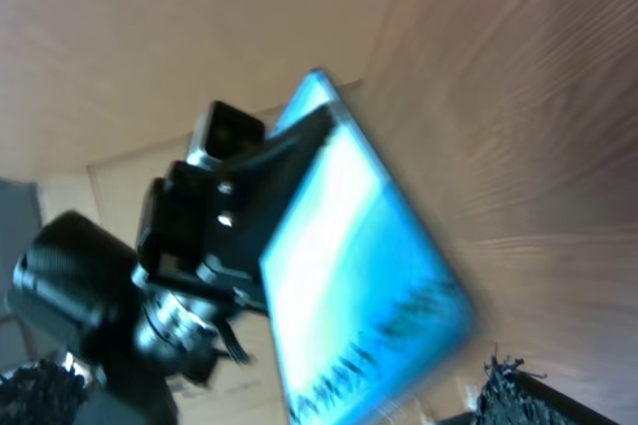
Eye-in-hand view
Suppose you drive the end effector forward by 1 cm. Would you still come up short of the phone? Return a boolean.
true
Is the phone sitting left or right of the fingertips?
right
